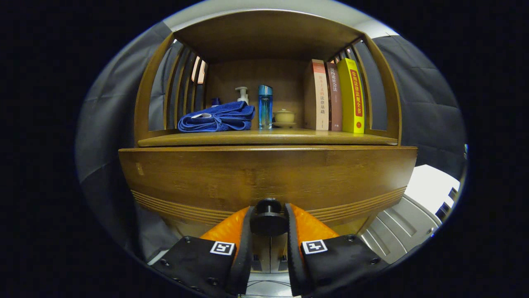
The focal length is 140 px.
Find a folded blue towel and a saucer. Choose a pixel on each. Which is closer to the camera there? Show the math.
Folded blue towel: at (217, 118), depth ≈ 26.8 cm
Saucer: at (285, 125), depth ≈ 45.2 cm
Compare the depths: 26.8 < 45.2
Answer: folded blue towel
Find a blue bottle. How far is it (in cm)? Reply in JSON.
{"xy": [265, 106], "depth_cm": 45.4}
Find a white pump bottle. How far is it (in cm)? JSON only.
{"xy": [242, 94], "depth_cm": 46.1}
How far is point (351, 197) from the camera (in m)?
0.157
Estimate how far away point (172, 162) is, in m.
0.144
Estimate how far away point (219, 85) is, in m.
0.478
